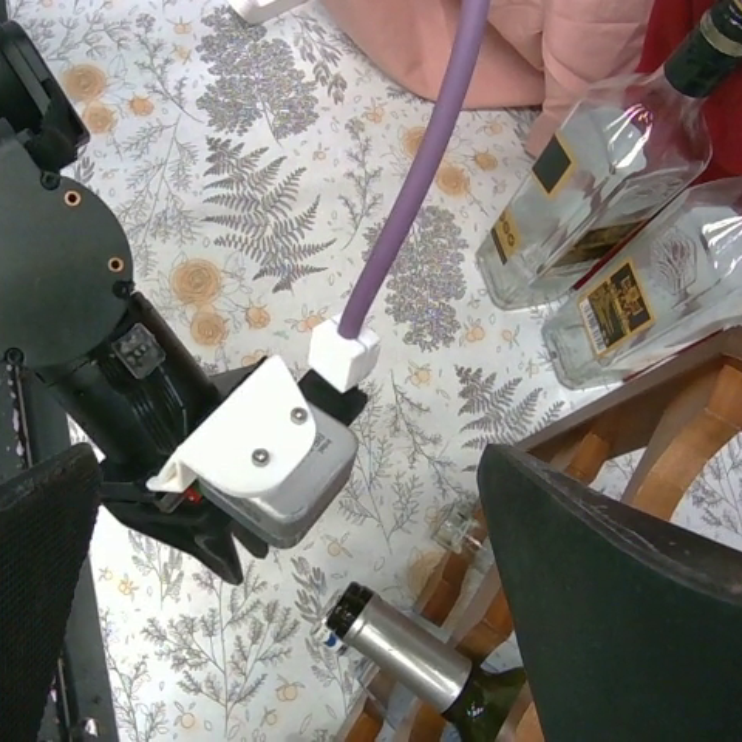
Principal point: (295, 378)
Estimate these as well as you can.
Tell me where the dark label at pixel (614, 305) is, measured from the fingertips: x, y, z in cm, camera axes x right, y down, z forward.
(21.1, -6.7, 28.9)
Assuming camera axes x right, y down, z forward, what's the position vector of the wine bottle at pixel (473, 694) with respect to the gripper fingertips, in cm?
(8.3, 12.8, 15.8)
